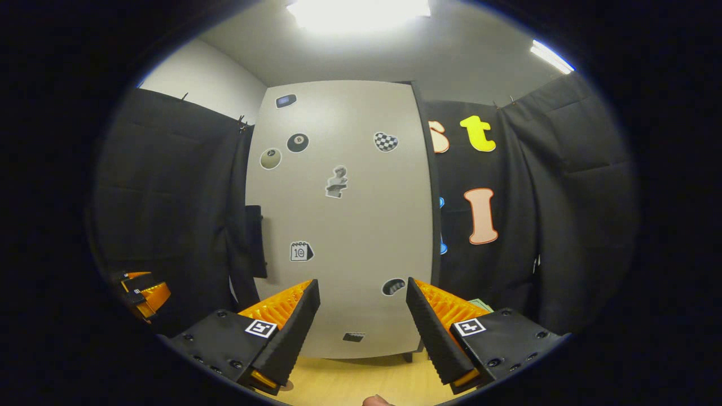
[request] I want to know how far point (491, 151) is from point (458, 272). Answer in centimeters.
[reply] 76.2 centimeters
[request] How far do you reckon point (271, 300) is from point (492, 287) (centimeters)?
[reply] 104.9 centimeters
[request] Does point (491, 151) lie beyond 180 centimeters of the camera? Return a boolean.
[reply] False
